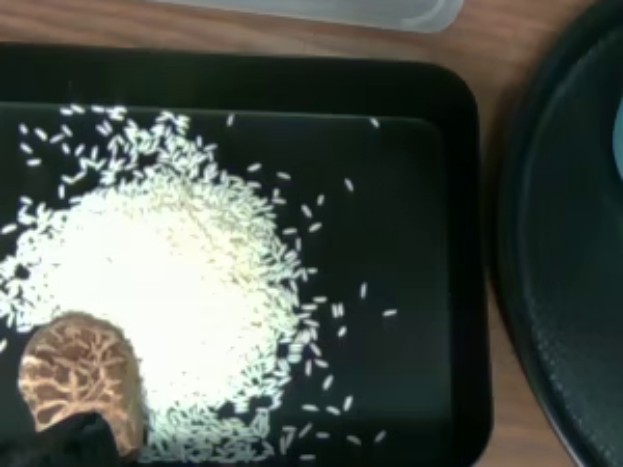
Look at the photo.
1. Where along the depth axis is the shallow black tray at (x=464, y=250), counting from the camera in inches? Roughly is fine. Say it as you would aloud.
Twelve inches.
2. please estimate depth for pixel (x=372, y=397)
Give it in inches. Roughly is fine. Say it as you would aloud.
Twelve inches.
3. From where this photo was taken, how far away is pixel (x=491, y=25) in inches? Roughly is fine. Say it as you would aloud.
Fourteen inches.
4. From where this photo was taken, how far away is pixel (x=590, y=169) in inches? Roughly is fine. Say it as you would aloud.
Thirteen inches.
